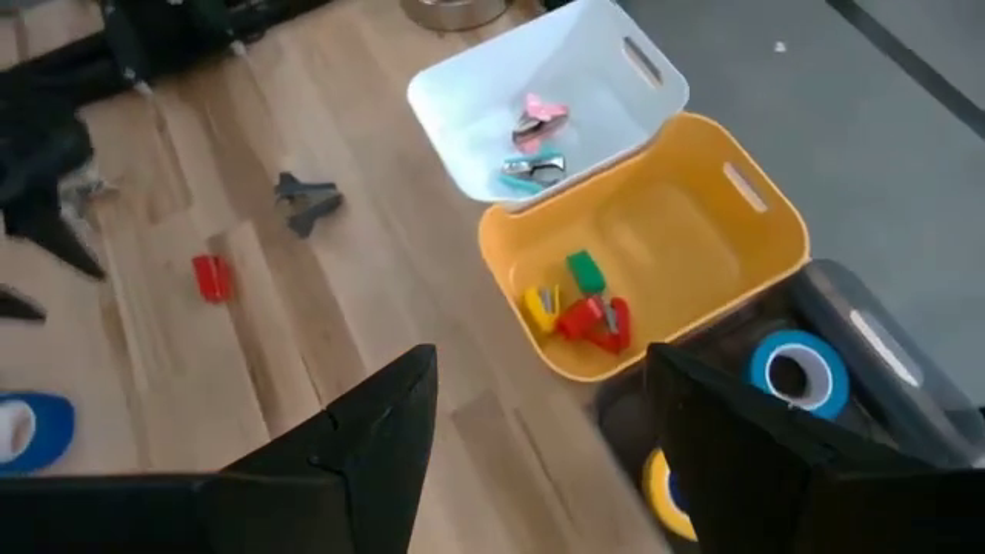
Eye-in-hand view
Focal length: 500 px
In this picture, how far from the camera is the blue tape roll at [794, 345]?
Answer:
Around 33.2 cm.
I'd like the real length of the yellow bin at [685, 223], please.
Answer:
Around 21.1 cm.
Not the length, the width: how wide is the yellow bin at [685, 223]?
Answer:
Around 14.3 cm.
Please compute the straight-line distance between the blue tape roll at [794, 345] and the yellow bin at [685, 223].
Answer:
Around 13.5 cm.
